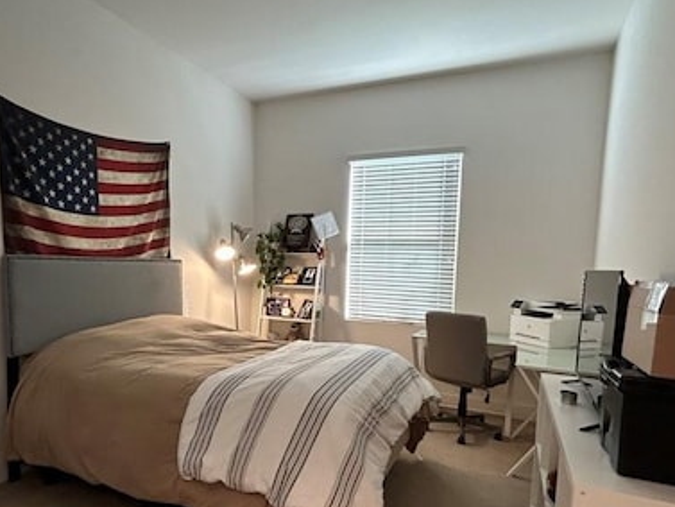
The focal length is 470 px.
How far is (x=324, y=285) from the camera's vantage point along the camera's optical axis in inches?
182

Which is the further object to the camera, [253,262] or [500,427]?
[253,262]

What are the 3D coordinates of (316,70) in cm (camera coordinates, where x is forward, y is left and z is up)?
(416, 22, 149)

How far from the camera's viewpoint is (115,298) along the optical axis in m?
2.97

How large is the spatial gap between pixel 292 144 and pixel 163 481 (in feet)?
11.8

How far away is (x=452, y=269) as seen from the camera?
4.32 m

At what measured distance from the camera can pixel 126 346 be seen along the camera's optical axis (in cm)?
244

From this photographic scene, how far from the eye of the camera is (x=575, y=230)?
13.1 feet

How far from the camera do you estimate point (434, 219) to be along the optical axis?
4.39 meters

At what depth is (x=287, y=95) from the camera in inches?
188

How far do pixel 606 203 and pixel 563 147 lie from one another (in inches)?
25.5

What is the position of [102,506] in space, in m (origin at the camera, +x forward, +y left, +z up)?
(2.15, 1.20, -1.29)

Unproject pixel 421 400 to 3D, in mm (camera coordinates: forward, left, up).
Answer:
(2627, -452, -829)

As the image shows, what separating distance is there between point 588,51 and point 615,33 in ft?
0.93

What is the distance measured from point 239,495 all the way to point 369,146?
344 cm

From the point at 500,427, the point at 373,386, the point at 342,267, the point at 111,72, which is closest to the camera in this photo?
the point at 373,386

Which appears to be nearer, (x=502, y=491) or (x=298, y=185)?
(x=502, y=491)

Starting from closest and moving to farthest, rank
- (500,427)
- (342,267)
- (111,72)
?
(111,72), (500,427), (342,267)

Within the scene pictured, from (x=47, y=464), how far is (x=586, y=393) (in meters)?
2.53

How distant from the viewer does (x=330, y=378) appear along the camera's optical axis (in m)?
2.10

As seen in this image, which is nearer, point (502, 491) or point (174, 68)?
point (502, 491)

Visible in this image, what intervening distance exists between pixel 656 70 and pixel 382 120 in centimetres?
230

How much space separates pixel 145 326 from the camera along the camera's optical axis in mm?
2796
